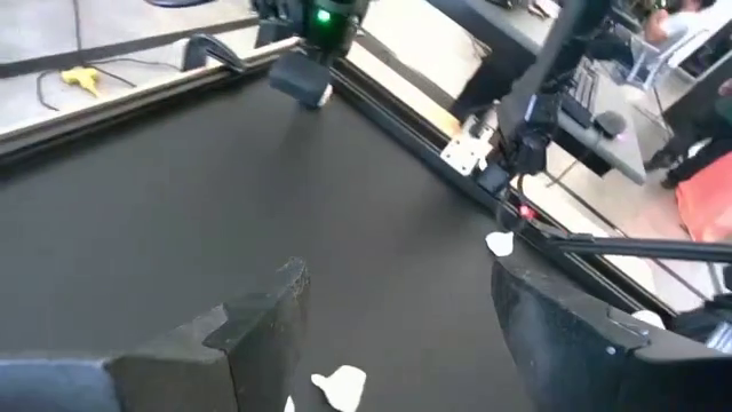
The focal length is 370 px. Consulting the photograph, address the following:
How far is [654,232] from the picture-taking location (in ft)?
9.773

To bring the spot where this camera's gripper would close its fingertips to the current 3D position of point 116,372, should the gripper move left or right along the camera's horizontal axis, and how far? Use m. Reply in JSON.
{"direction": "left", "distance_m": 0.035}

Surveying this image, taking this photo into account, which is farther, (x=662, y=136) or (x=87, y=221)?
(x=662, y=136)

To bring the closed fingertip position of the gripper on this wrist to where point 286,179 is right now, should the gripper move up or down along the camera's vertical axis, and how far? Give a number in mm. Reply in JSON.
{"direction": "up", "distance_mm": 55}

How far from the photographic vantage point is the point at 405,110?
0.618 meters

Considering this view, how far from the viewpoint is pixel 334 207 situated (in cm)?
43.8

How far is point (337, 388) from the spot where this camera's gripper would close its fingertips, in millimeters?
238

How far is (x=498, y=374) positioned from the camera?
39.5 centimetres

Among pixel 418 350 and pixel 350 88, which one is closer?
pixel 418 350

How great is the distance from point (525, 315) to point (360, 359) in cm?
27.9

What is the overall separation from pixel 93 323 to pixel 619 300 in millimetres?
662

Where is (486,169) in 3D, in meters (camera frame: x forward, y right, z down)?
(0.564, 0.179, -0.061)

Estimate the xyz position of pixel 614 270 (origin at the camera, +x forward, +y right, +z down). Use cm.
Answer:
(59.9, 40.1, 9.9)

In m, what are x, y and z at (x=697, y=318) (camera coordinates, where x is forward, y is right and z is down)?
(0.534, 0.478, 0.158)

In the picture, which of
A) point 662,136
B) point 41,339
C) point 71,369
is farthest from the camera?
point 662,136

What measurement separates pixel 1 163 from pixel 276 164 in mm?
238

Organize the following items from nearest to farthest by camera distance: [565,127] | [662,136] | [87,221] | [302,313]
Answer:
1. [302,313]
2. [87,221]
3. [565,127]
4. [662,136]

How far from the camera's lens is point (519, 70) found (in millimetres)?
791

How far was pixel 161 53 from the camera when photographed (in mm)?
1789

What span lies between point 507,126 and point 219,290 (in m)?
0.411

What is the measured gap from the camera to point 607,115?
884mm

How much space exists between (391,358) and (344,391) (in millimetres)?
65

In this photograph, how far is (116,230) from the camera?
0.315 metres

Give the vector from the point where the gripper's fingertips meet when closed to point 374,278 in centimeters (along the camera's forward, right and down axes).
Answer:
(29.2, -0.4, 5.5)

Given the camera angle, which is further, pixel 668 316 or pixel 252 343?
pixel 668 316

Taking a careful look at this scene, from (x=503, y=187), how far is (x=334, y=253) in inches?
12.16

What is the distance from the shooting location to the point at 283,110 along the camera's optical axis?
1.666 ft
